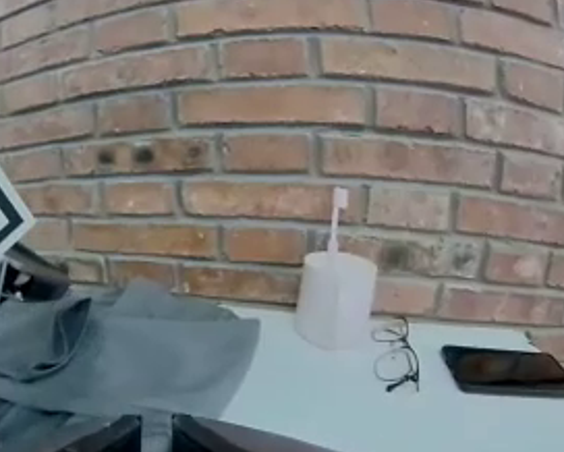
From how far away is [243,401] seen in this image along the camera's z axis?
25.8cm

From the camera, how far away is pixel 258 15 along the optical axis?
0.372 meters

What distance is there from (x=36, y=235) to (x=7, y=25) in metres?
0.372

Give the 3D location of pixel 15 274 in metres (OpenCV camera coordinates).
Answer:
(-0.180, 0.030, 0.161)

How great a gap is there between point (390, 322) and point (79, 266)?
47.4 cm

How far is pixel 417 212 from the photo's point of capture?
42.3cm

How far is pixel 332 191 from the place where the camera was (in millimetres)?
416

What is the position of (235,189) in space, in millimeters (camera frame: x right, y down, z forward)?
(-58, -48, 412)

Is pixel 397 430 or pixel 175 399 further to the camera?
pixel 397 430

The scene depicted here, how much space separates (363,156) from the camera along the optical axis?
0.409 m

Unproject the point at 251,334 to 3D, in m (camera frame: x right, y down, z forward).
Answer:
(-0.028, 0.119, 0.339)

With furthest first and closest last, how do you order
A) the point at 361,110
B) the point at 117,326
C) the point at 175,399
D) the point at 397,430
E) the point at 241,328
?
1. the point at 361,110
2. the point at 241,328
3. the point at 117,326
4. the point at 397,430
5. the point at 175,399

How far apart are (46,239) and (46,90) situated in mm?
247

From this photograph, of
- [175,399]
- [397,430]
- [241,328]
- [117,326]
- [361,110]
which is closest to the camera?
[175,399]

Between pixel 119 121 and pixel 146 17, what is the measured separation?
149mm

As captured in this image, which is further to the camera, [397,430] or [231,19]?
[231,19]

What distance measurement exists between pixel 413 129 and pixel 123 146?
37.6 centimetres

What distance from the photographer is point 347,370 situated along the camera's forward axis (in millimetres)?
326

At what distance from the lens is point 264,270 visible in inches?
17.07

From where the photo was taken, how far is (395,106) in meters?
0.399

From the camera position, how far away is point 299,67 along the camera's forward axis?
1.271ft

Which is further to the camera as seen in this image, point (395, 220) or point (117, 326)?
point (395, 220)

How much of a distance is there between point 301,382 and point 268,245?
18.5 cm
